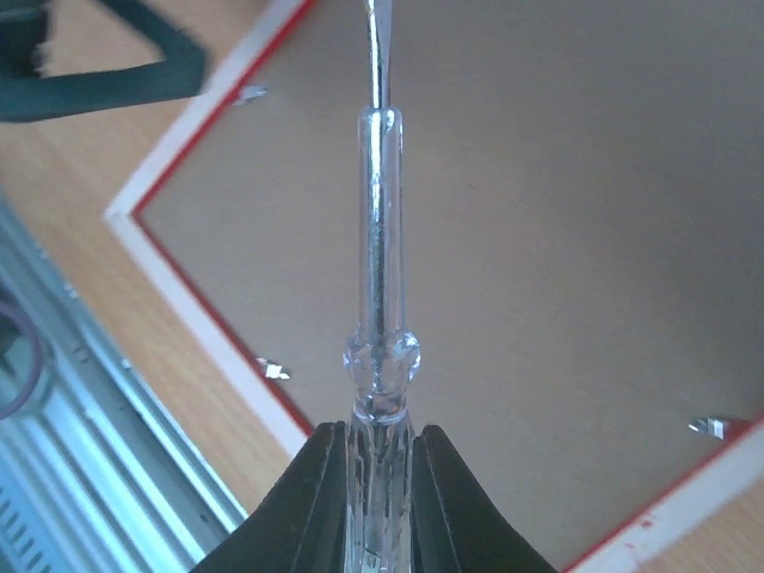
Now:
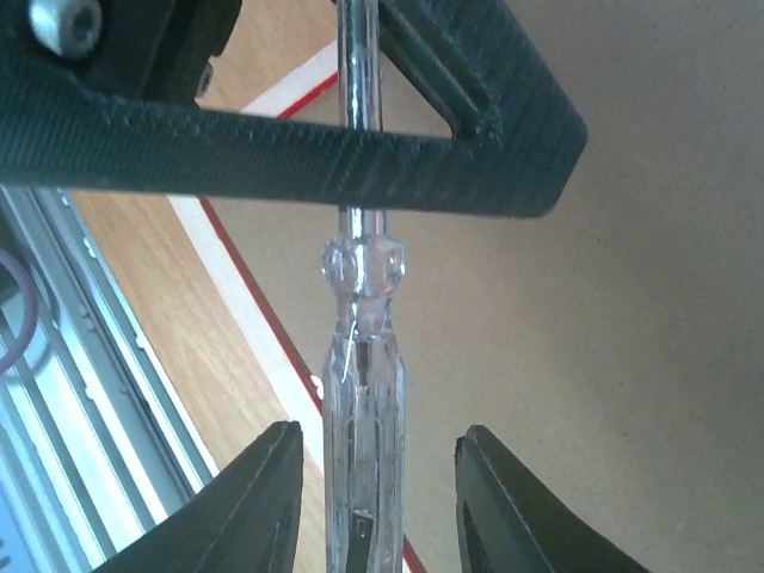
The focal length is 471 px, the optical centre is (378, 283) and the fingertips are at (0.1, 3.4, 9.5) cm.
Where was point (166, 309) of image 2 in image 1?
[135, 329]
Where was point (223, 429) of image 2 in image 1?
[201, 422]
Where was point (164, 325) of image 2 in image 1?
[137, 342]
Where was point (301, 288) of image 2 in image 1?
[241, 284]
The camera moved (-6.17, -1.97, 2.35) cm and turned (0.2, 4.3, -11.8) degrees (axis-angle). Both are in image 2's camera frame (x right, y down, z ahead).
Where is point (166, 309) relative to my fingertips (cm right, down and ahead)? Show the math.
Match in image 1: (135, 329)
Lens distortion: small
With the camera's turn undone = (135, 329) rotated by (-0.2, -4.3, 11.8) degrees = (84, 276)
Shift in x = 84 - 166 = -82 px
Pixels from centre = 84 - 378 = -294 px
Depth = (focal length × move right - pixels from centre × move ahead) / shift = (471 × (-6.17) - (-294) × 2.35) / (-82) = (-2906.07 - (-690.9)) / (-82) = -2215.17 / (-82) = 27.0 cm
Right of the camera = (x - centre x) × depth / focal length = (166 - 378) × 27.0 / 471 = -12.2 cm
Down from the camera = (y - centre y) × depth / focal length = (309 - 283) × 27.0 / 471 = 1.5 cm
Offset = (right, down, depth) - fingertips = (-12.2, 1.5, 27.0) - (0.1, 3.4, 9.5) = (-12.3, -1.9, 17.5) cm
Between the fingers? no
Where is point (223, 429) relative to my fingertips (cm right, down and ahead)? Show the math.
Match in image 1: (201, 422)
Lens distortion: small
With the camera's turn undone = (201, 422) rotated by (-0.2, -4.3, 11.8) degrees = (133, 384)
Shift in x = 133 - 223 = -90 px
Pixels from centre = 133 - 378 = -245 px
Depth = (focal length × move right - pixels from centre × move ahead) / shift = (471 × (-6.17) - (-245) × 2.35) / (-90) = (-2906.07 - (-575.75)) / (-90) = -2330.32 / (-90) = 25.9 cm
Right of the camera = (x - centre x) × depth / focal length = (223 - 378) × 25.9 / 471 = -8.5 cm
Down from the camera = (y - centre y) × depth / focal length = (429 - 283) × 25.9 / 471 = 8.0 cm
Offset = (right, down, depth) - fingertips = (-8.5, 8.0, 25.9) - (0.1, 3.4, 9.5) = (-8.6, 4.6, 16.4) cm
Between the fingers? no
